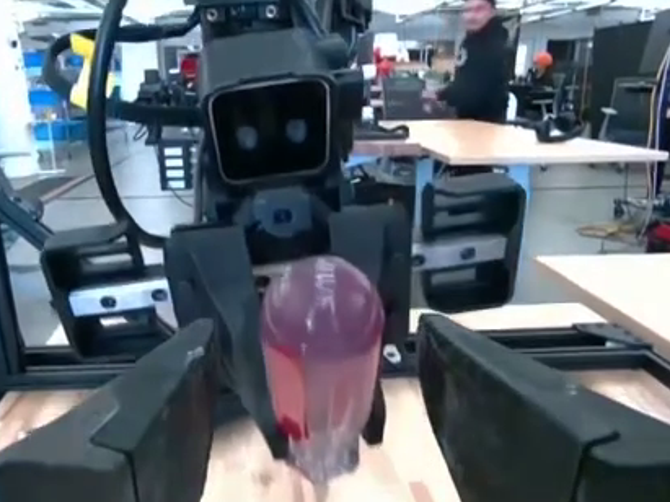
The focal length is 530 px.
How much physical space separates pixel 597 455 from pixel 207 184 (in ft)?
0.558

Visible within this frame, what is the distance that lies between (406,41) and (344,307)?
531.0 cm

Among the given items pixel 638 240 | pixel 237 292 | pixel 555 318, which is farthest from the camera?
pixel 638 240

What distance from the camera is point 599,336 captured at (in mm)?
680

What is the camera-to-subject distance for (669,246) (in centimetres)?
260.6

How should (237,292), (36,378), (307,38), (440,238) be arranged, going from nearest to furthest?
(237,292), (307,38), (440,238), (36,378)

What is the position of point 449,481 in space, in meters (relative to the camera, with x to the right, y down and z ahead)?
(0.093, 0.192, 0.454)

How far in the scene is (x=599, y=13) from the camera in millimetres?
4881

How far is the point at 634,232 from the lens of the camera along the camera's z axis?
11.582 feet

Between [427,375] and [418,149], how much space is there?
6.801ft

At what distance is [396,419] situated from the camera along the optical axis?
1.761 feet

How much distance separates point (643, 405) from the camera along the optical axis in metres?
0.578

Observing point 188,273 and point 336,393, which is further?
point 188,273

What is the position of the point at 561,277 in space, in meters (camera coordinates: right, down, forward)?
(0.381, 0.046, 0.960)

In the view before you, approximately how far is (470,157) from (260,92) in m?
1.826

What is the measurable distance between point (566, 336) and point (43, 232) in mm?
617

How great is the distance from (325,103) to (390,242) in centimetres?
5.6

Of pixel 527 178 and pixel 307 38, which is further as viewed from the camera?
pixel 527 178

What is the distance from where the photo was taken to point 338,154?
0.210 meters

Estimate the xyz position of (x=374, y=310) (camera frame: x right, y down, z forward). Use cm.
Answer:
(0.7, 1.1, 9.6)

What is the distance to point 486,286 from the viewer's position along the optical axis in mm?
240

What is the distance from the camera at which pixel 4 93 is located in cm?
367.9

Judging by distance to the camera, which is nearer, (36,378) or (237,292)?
(237,292)
